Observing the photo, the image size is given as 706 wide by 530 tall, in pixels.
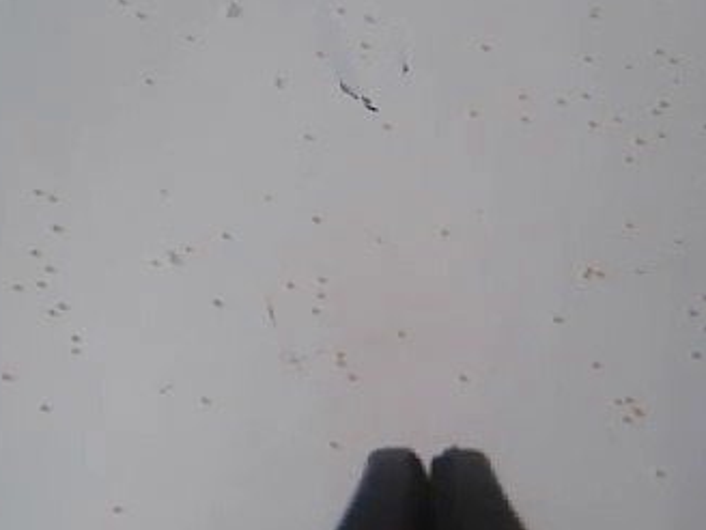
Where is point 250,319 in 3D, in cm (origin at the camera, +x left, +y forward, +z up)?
(2.9, 30.3, -1.6)

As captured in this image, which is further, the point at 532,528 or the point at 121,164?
the point at 121,164

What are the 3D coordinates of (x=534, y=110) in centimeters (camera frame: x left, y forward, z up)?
(-5.4, 31.2, 4.6)

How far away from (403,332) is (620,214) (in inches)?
2.82

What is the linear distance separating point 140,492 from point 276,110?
4.56 inches

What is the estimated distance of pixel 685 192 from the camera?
0.30 m

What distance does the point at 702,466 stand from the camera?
282 millimetres

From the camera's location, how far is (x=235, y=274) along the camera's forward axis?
0.31 metres

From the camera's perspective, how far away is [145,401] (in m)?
0.30

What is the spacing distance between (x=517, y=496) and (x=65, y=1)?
20.2 cm

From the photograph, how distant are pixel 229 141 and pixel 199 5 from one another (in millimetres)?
46

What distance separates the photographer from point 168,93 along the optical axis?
0.32 metres

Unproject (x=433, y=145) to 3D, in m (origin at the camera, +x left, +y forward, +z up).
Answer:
(-0.024, 0.312, 0.035)

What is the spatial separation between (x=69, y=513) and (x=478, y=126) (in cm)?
15.8

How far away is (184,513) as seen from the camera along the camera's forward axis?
0.956 ft

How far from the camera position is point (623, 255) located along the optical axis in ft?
0.98

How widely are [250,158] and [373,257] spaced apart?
4.8 cm

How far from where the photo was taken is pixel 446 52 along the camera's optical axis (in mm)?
319

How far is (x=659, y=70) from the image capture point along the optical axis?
1.024 feet
